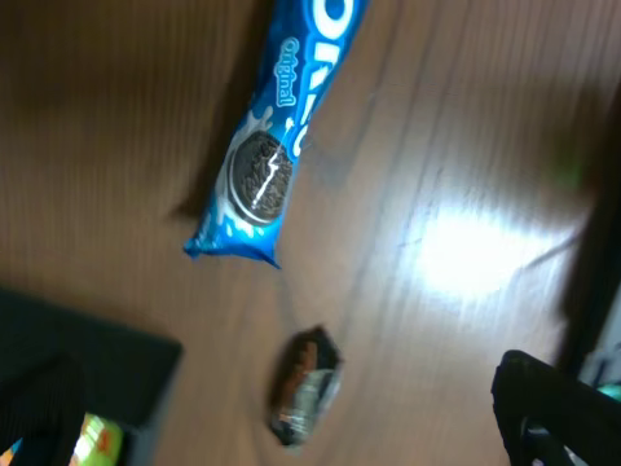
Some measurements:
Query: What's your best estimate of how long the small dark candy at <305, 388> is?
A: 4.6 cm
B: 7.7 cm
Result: B: 7.7 cm
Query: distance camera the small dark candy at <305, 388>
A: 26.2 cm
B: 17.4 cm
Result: A: 26.2 cm
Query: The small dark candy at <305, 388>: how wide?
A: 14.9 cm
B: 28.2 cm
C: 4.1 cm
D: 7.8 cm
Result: C: 4.1 cm
